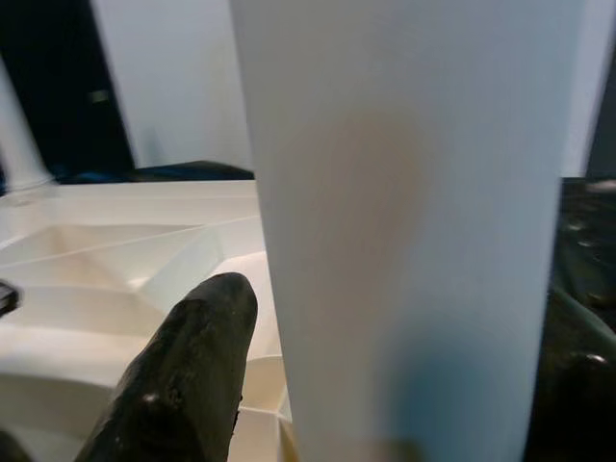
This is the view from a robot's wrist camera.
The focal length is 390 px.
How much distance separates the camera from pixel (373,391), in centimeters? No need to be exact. About 7 cm.
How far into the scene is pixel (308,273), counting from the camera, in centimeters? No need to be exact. Its depth is about 6 cm.
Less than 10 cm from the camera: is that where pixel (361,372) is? Yep.
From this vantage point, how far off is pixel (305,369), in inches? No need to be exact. 3 in.
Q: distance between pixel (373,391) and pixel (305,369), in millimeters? That's roughly 14 mm.
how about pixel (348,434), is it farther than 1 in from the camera Yep.
